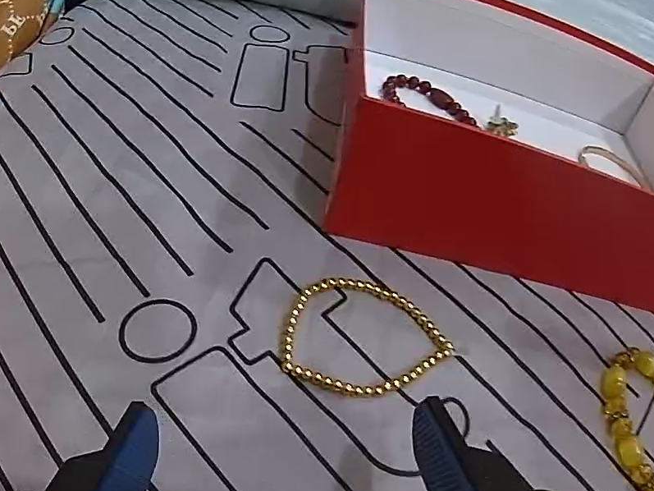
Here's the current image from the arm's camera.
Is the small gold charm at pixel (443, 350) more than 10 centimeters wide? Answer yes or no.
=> no
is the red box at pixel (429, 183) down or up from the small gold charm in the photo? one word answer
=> up
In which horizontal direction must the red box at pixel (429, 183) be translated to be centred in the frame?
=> left
